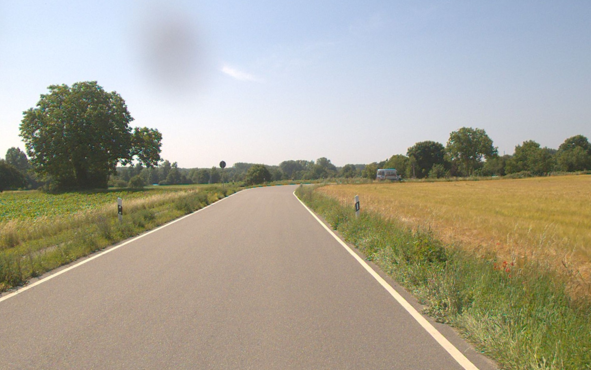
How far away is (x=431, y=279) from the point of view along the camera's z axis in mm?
8578

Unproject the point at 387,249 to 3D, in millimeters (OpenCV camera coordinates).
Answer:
(1720, 1144, 11923)

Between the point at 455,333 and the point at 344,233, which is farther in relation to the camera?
the point at 344,233

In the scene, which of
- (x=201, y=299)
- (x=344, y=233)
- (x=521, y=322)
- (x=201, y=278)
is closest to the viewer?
(x=521, y=322)

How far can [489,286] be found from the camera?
24.7ft

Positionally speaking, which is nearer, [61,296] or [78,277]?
[61,296]

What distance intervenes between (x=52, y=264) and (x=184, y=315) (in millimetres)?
5074

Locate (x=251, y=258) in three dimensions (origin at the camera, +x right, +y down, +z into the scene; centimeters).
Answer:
(-86, 138, 1247)

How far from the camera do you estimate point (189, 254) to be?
13.3m

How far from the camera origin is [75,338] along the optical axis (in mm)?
6416

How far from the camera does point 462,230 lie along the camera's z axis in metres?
14.9

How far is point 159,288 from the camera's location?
30.3ft

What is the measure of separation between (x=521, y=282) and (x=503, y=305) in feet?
2.18

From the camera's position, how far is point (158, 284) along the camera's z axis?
955 centimetres

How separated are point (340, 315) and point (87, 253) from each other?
7.73 m

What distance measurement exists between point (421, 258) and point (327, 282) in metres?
1.46

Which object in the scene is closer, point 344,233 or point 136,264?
point 136,264

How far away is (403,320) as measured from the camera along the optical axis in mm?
7140

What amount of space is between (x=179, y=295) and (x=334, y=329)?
2786mm

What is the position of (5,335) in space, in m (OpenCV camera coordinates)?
(-3.02, 1.49, 6.61)

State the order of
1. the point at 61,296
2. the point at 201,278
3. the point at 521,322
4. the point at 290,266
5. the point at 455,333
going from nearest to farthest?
the point at 521,322, the point at 455,333, the point at 61,296, the point at 201,278, the point at 290,266

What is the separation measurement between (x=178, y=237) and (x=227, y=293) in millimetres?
8953

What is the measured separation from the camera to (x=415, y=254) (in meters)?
9.84
